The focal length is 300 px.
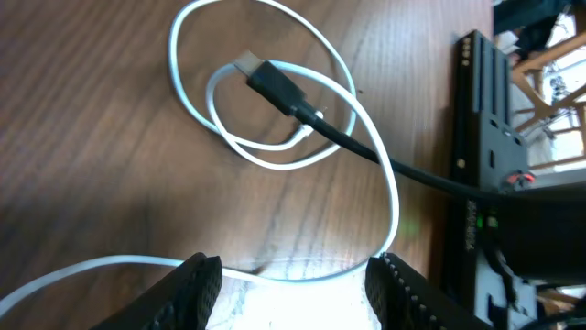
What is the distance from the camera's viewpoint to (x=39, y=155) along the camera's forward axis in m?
0.123

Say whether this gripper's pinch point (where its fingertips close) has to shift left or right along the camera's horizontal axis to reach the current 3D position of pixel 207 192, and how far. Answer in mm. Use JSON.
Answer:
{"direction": "left", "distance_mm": 44}

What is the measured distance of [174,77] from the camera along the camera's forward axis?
15.7 cm

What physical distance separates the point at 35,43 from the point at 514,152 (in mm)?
332

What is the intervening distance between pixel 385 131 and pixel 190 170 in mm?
146

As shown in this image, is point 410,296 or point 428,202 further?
point 428,202

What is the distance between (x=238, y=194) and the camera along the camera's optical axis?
0.527 ft

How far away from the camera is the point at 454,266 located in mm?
215

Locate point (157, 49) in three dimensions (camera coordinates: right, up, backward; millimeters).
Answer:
(-74, 62, -157)

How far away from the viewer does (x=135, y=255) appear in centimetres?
13.1

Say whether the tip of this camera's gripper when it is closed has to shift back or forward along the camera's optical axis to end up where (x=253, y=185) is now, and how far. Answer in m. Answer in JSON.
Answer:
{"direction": "forward", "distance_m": 0.071}

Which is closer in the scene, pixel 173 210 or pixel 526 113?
pixel 173 210

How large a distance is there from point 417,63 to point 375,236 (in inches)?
6.56

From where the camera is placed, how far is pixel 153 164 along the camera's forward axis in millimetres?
144

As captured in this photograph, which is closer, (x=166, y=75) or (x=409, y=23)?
(x=166, y=75)

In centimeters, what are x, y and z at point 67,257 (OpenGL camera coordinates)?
(-9.3, -3.7, -12.0)

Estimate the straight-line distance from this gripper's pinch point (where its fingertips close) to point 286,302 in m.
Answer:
0.076

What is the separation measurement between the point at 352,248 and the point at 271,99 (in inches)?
4.97

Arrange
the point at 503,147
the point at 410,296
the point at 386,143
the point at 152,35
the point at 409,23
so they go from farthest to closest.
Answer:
the point at 409,23
the point at 503,147
the point at 386,143
the point at 152,35
the point at 410,296

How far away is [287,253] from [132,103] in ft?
0.369

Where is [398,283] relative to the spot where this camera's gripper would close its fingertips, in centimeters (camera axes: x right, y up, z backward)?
(2.8, 0.3, 1.9)

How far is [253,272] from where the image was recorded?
0.508 feet

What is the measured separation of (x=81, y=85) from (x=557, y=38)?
75.06 inches

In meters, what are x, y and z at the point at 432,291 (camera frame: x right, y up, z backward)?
(0.032, -0.029, -0.069)

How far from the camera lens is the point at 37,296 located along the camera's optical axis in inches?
4.46

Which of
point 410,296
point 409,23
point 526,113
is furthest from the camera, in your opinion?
point 526,113

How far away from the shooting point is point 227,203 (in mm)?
157
